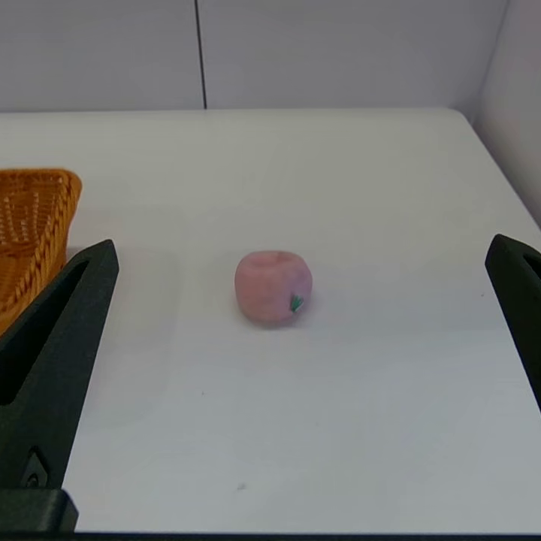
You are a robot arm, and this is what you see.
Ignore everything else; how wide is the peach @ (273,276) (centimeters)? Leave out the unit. 6.0
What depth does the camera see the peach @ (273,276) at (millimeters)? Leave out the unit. 369
